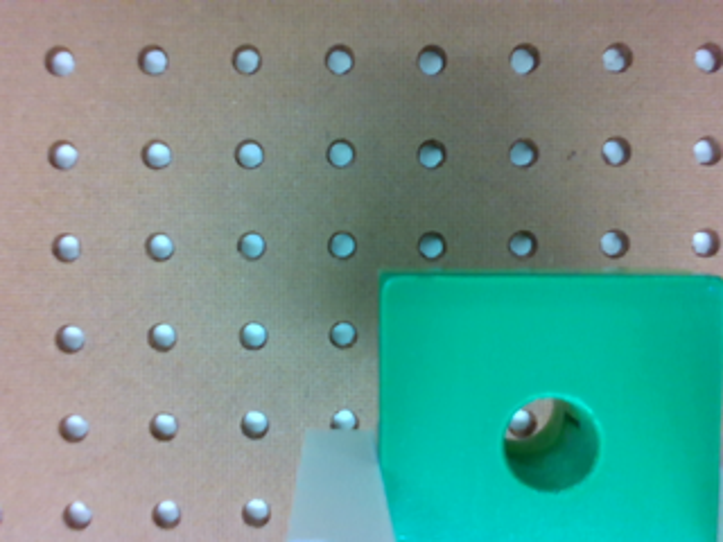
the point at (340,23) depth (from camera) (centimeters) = 18.9
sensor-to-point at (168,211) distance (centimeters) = 19.2
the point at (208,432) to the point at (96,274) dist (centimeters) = 5.4
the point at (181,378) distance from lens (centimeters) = 19.5
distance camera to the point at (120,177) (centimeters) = 19.1
